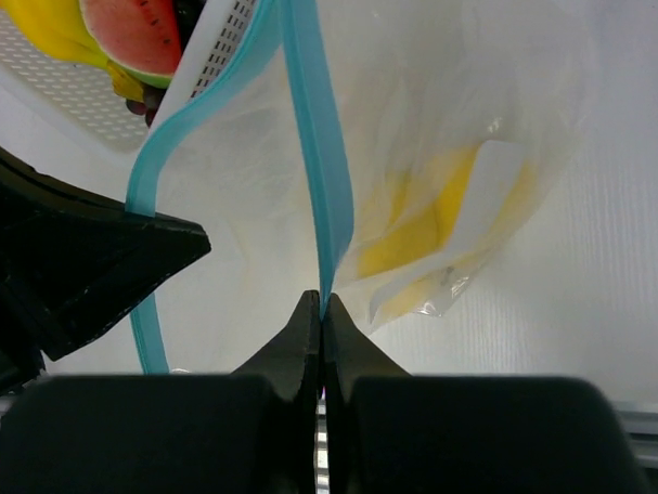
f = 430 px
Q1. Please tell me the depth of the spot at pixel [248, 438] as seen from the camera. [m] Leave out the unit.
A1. 0.033

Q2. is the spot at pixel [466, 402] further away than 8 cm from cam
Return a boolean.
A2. false

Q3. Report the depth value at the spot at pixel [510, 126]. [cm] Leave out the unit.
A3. 31.7

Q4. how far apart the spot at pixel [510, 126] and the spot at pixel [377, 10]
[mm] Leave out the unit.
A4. 137

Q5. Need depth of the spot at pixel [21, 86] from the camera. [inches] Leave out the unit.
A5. 13.3

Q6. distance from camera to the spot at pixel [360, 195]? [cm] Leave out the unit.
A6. 35.9

